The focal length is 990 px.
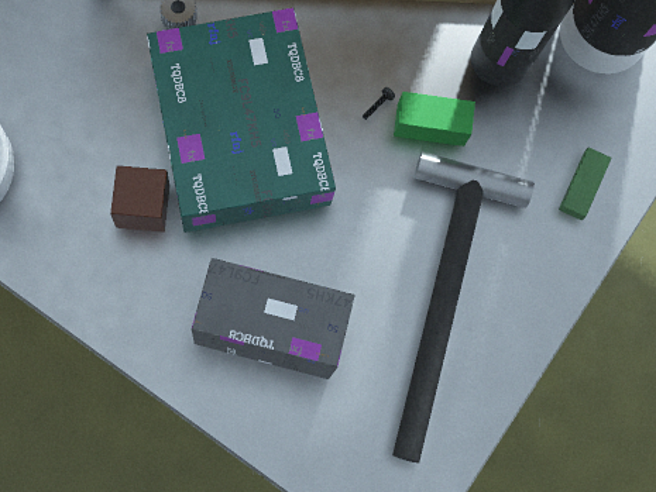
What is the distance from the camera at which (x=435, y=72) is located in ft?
3.33

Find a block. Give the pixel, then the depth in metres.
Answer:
[433,119], 0.965 metres

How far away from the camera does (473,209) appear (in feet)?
3.13

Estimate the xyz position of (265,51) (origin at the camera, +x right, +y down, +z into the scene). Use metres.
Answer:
(-0.060, -0.186, 0.945)

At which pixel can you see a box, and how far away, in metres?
(240, 120), 0.924 metres

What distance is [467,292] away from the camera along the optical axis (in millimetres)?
957

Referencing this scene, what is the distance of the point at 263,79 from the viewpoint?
0.94 meters

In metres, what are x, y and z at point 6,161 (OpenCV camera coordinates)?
(-0.305, -0.081, 0.914)

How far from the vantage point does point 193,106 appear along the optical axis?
924 mm

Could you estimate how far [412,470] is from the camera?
2.977 feet

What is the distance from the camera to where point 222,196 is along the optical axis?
0.90m

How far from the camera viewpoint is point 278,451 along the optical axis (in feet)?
2.95

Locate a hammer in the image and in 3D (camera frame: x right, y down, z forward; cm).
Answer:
(449, 282), at (11.2, 3.4, 93.1)
